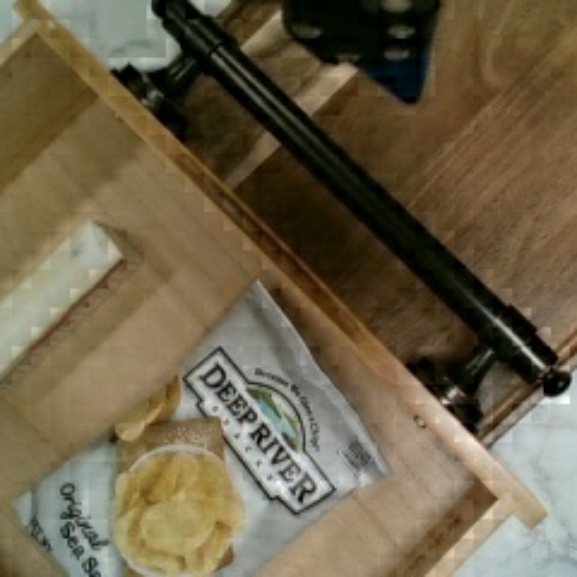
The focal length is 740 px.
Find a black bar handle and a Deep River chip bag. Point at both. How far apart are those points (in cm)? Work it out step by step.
Black bar handle: pixel (364, 205), depth ≈ 38.3 cm
Deep River chip bag: pixel (219, 462), depth ≈ 39.6 cm
Difference across the image ≈ 15.6 cm
Depth difference = 39.6 − 38.3 = 1.3 cm
Distance = √(difference across the image² + depth difference²) = √(15.6² + 1.3²) = 15.7 cm
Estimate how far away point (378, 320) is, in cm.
44.8
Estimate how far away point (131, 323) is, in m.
0.444
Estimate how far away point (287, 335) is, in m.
0.417
